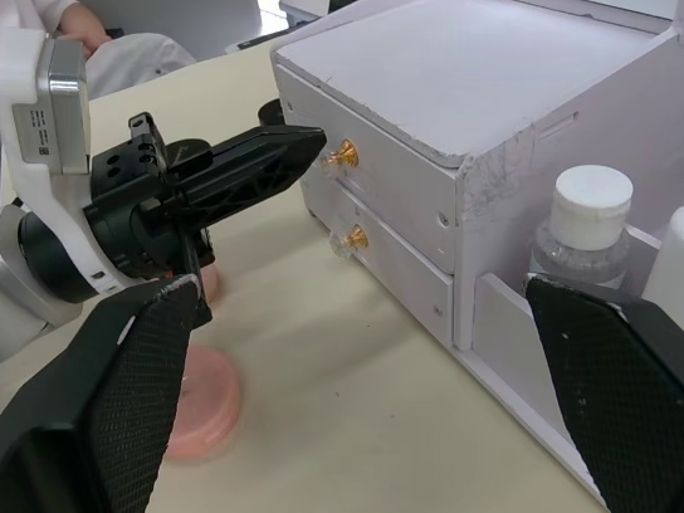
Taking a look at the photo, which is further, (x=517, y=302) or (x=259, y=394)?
(x=259, y=394)

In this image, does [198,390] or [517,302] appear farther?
[198,390]

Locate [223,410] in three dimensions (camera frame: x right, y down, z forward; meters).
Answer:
(-0.058, 0.074, 0.238)

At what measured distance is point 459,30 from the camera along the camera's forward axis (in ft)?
0.807

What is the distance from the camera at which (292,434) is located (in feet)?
0.772

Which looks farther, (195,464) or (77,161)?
(195,464)

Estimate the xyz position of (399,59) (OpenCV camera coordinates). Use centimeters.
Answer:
(2.7, -9.3, 23.1)

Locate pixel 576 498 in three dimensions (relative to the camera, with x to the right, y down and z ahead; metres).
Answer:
(0.093, 0.096, 0.201)

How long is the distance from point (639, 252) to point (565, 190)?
1.18 inches

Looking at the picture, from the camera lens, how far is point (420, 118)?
0.627 ft

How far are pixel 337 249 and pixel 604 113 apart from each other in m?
0.157

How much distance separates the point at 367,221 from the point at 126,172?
121 mm

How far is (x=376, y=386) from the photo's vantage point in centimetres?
24.9

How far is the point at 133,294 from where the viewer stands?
8.0cm

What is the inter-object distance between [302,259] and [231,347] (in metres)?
0.075

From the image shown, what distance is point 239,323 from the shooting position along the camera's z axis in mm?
288

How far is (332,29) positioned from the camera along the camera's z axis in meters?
0.273

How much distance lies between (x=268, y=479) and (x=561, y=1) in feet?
0.871

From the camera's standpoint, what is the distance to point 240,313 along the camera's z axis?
29.3 cm

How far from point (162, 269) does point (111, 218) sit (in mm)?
31

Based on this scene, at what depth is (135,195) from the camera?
0.191m
